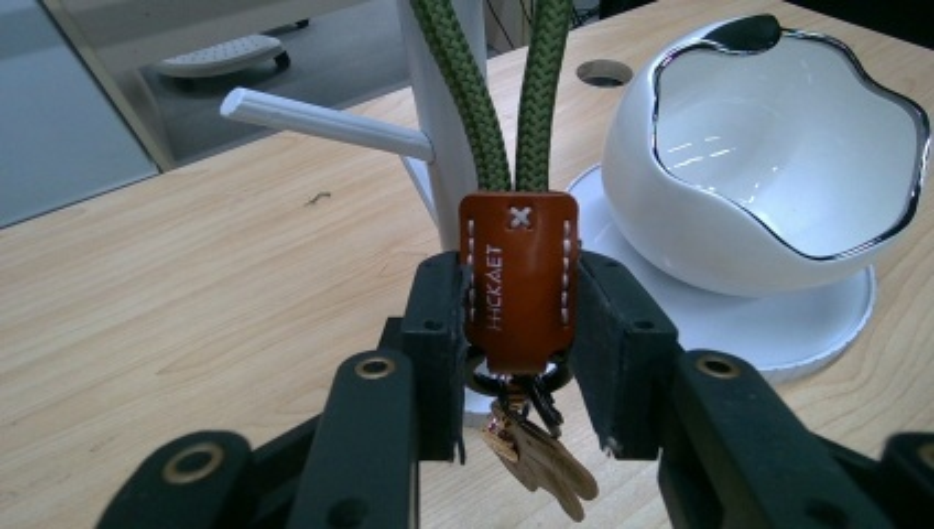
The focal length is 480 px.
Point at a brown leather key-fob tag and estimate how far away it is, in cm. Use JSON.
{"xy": [520, 247], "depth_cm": 8.8}
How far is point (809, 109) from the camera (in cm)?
24.5
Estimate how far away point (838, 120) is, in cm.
23.7
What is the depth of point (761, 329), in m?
0.229
